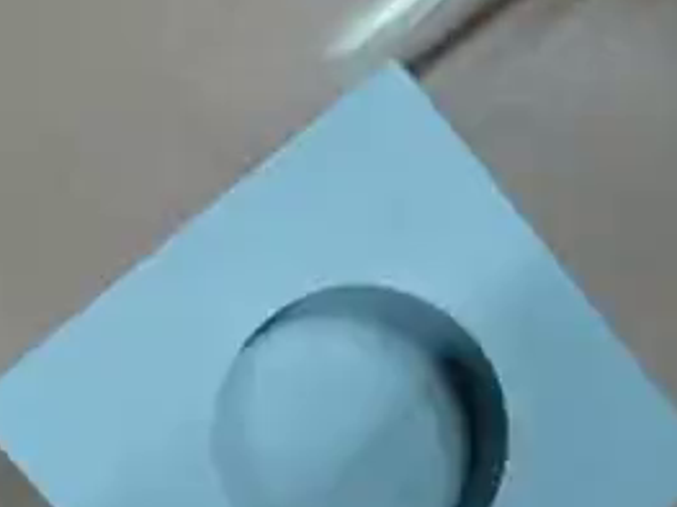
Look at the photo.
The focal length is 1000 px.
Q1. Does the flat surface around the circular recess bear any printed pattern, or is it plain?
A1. The surface is plain, with no printed pattern visible.

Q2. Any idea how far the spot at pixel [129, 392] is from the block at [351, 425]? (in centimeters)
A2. Just about 4.1cm.

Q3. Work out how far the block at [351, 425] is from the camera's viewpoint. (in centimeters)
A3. Depth: 17.4cm.

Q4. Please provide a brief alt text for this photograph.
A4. Light blue square object with a round recess

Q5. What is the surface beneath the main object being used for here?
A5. Supporting the object

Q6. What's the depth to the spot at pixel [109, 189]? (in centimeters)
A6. The camera is 24.0cm from the spot at pixel [109, 189].

